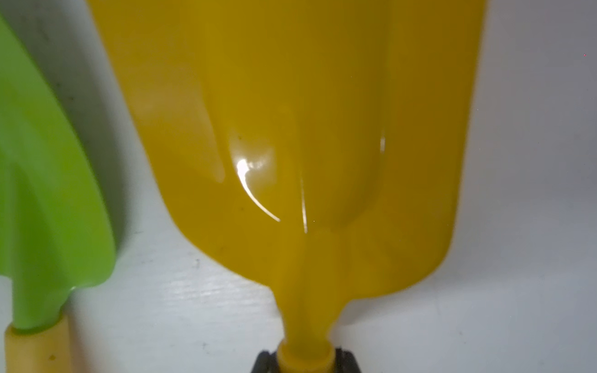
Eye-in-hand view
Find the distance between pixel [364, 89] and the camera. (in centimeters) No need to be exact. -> around 7 centimeters
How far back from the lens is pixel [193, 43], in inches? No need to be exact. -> around 3 inches
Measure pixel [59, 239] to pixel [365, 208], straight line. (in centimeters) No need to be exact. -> around 10 centimeters
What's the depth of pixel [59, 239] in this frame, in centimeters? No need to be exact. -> around 10 centimeters
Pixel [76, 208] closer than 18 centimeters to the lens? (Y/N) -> Y
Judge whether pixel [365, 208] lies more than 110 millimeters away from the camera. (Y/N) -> N
